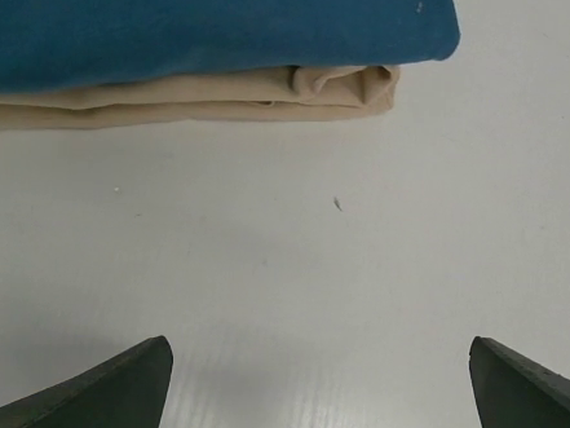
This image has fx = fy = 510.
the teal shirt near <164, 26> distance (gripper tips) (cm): 14
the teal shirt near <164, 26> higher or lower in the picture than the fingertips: higher
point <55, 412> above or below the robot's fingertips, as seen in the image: below
